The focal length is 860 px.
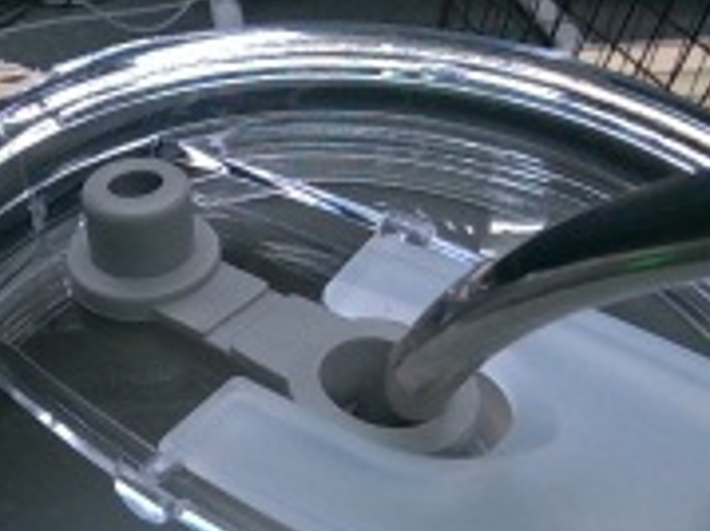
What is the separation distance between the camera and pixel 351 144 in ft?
0.457

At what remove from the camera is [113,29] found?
1926 millimetres

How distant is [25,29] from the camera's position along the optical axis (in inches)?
74.38

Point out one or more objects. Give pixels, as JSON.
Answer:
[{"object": "bent metal straw", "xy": [680, 215]}, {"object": "clear lid", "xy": [5, 374]}]

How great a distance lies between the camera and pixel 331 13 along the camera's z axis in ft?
6.874
